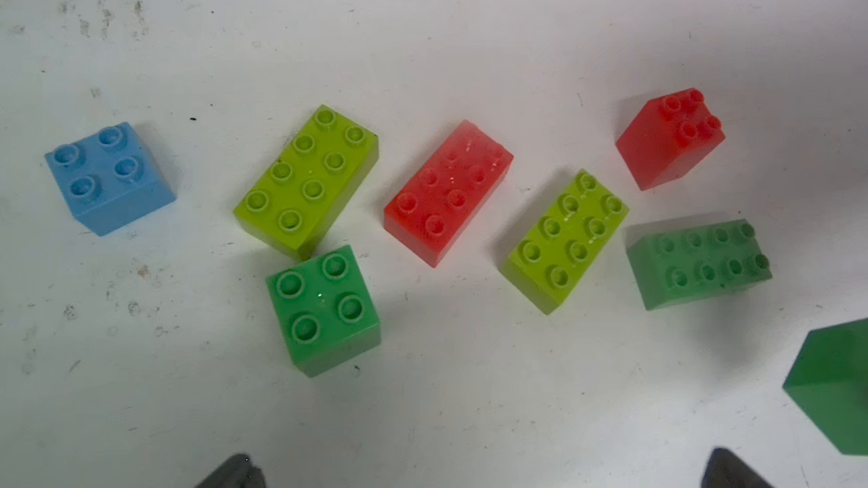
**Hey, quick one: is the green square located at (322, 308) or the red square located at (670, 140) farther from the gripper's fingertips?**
red square

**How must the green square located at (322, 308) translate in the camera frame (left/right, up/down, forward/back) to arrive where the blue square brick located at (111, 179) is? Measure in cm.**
left by 9.4 / up by 4.5 / forward by 2.3

